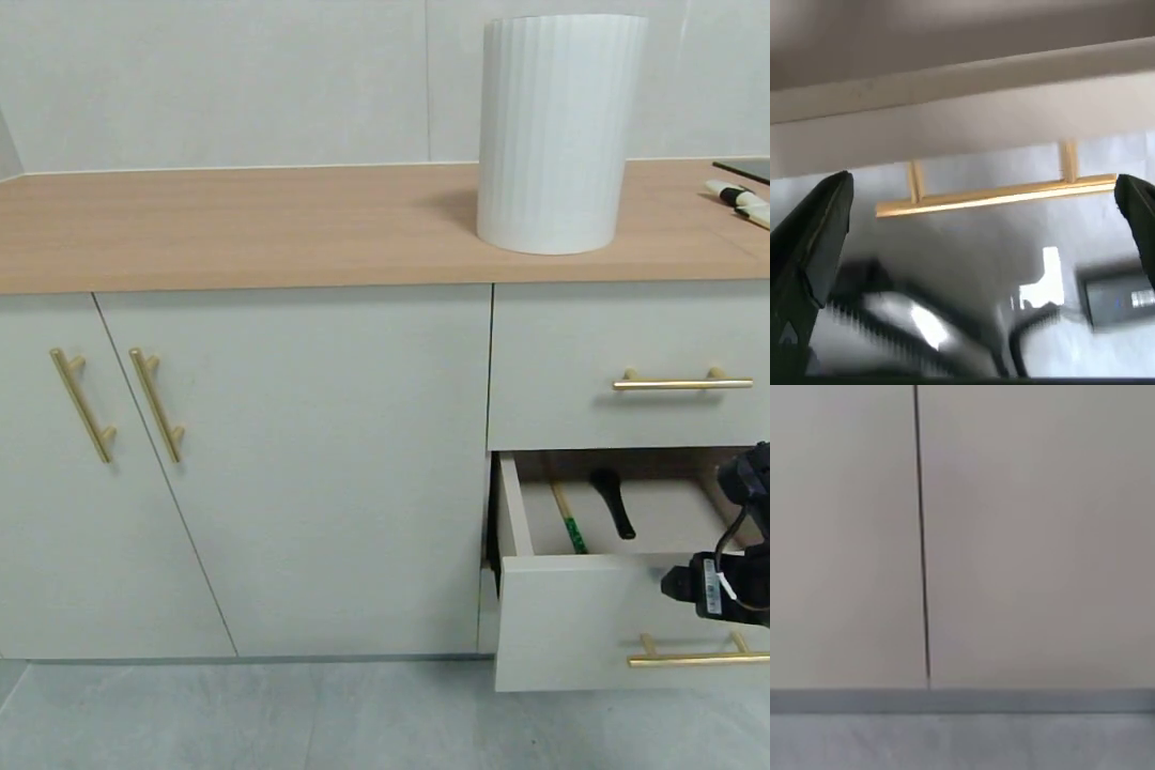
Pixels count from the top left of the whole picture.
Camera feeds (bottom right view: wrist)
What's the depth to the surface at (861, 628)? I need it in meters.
roughly 0.727 meters
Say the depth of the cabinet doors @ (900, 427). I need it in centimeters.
roughly 56.7 centimeters
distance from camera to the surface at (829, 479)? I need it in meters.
roughly 0.598 meters
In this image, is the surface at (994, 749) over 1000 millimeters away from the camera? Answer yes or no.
no
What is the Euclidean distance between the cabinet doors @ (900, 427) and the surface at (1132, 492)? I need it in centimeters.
roughly 20.8 centimeters
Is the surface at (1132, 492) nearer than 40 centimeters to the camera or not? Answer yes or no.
no
